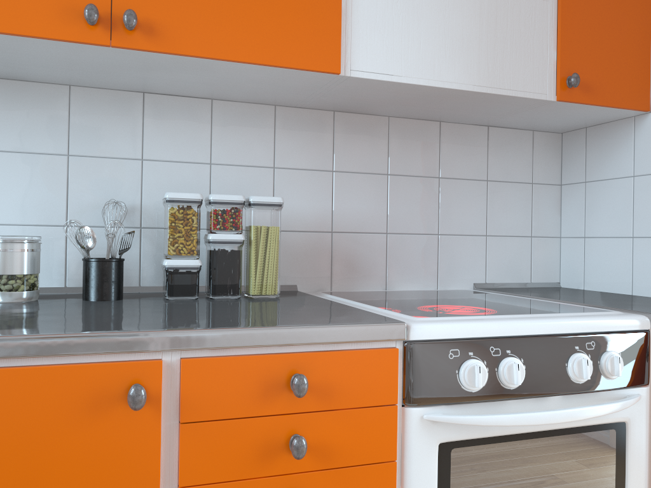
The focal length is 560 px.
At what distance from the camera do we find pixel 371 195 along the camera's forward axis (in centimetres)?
177

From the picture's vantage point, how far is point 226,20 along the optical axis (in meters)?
1.25

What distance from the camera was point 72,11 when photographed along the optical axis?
115 centimetres

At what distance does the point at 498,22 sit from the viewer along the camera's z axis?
4.94 feet

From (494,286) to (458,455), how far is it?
918mm

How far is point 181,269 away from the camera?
53.8 inches

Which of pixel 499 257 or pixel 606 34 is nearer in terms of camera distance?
pixel 606 34

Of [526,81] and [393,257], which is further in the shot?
[393,257]

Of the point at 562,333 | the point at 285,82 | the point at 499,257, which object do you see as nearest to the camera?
the point at 562,333

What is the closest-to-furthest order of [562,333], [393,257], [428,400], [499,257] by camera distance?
[428,400]
[562,333]
[393,257]
[499,257]

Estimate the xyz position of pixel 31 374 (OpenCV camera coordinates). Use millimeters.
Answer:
(-416, 205, 845)

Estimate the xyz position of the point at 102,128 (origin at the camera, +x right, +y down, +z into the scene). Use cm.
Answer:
(-55, -29, 151)

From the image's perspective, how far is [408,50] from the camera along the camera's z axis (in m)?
1.42

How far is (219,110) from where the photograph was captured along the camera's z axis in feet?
5.28

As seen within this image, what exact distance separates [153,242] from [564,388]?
3.52 feet

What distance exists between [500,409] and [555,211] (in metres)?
1.10

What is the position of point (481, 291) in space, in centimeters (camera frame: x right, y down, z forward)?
(54, 17, 176)

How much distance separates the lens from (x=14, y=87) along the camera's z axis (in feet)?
4.72

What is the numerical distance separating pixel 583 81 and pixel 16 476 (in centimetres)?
162

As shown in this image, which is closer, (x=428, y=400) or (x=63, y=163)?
(x=428, y=400)

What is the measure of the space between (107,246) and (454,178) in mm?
1109

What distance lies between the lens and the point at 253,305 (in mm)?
1281

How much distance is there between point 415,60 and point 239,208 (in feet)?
1.90
